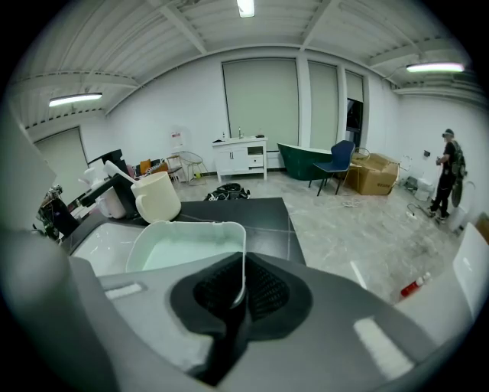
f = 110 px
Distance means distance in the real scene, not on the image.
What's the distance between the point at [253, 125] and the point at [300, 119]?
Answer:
roughly 1.04 meters
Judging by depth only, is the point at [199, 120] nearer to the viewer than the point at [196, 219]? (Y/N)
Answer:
N
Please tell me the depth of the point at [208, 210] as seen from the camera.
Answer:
roughly 0.26 meters
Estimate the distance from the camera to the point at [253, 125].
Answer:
roughly 2.33 meters
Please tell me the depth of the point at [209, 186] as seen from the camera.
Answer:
roughly 2.23 meters
